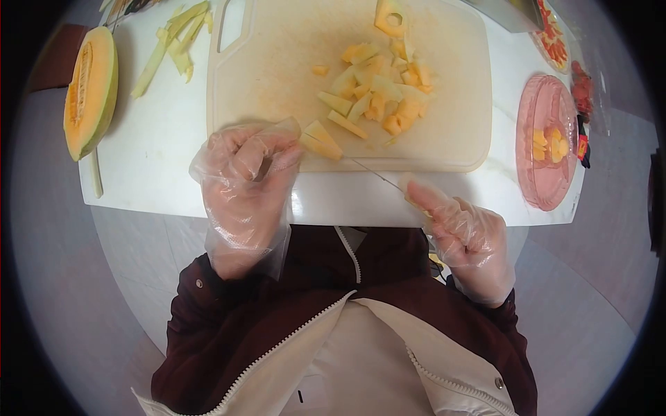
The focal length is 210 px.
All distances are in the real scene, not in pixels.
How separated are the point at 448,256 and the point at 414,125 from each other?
0.135 meters

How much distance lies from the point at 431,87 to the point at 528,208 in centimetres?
30.6

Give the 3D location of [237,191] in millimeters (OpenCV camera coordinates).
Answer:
(-74, -9, 146)

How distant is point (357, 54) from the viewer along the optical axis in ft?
0.522

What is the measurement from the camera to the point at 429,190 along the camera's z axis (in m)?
0.163

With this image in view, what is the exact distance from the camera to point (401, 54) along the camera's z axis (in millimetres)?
173

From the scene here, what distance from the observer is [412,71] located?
7.07 inches

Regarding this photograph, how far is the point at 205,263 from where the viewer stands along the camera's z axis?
0.205 metres

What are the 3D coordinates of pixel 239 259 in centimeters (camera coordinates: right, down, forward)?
(-9.6, 5.4, 18.6)

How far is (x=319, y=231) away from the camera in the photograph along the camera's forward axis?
0.980 ft

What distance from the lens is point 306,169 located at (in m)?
0.211

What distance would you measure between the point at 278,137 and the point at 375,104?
93 millimetres

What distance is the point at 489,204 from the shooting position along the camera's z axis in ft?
0.844

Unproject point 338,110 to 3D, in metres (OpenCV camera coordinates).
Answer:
(0.000, -0.086, 0.188)

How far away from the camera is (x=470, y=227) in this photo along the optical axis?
0.492ft
